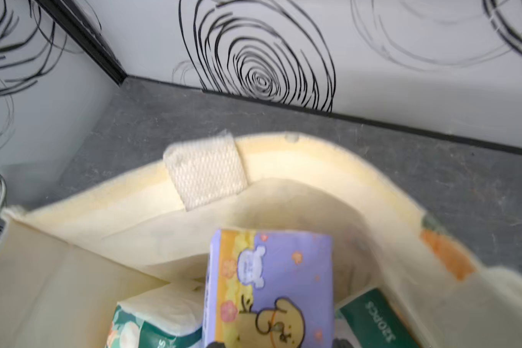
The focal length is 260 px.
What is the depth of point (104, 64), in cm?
64.3
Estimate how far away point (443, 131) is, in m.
0.41
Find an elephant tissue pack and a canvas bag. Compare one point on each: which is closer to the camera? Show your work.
Elephant tissue pack: at (268, 310), depth ≈ 10.8 cm
Canvas bag: at (79, 254), depth ≈ 15.7 cm
Depths: 10.8 < 15.7
Closer: elephant tissue pack
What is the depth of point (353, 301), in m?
0.16
